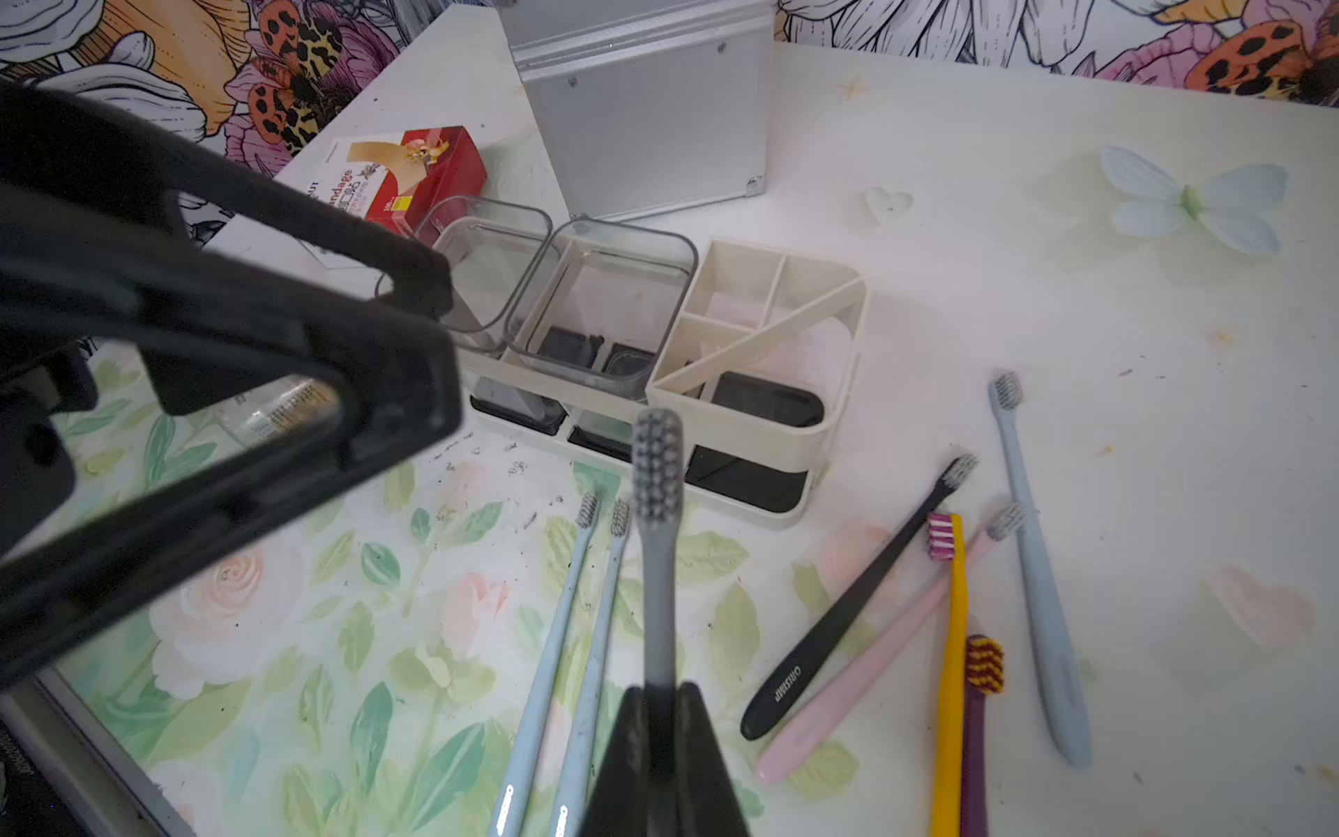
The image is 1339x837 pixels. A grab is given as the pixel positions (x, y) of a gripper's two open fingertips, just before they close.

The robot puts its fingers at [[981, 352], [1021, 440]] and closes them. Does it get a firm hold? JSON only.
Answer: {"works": true}

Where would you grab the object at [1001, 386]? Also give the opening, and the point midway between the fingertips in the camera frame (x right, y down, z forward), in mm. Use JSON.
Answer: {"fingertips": [[980, 384], [1030, 407]], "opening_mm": 28, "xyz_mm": [208, -23, 279]}

